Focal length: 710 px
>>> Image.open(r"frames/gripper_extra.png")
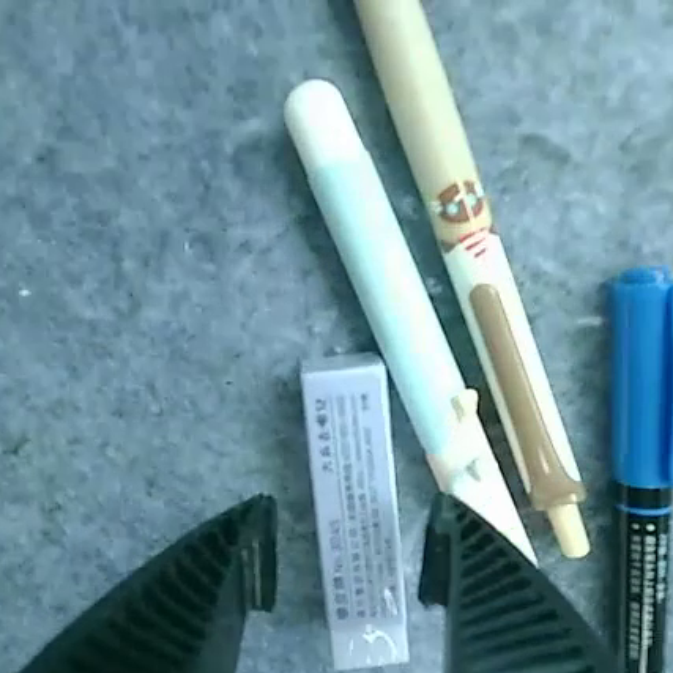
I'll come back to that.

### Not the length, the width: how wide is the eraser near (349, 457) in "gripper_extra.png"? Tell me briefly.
Around 0.015 metres, I'd say.

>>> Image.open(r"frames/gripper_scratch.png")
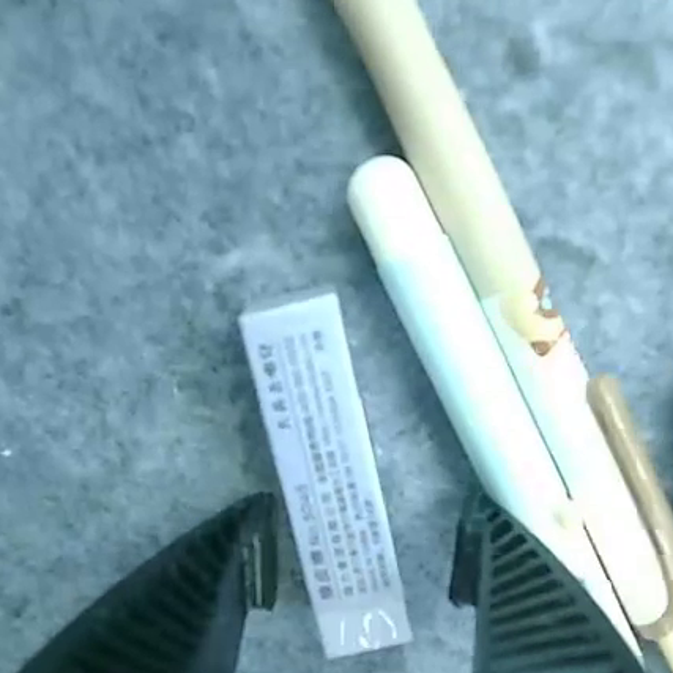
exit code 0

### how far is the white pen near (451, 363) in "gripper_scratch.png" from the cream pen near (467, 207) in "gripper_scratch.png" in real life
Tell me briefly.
About 0.025 metres apart.

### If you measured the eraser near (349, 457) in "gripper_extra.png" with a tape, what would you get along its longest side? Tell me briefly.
It comes to about 0.060 metres.

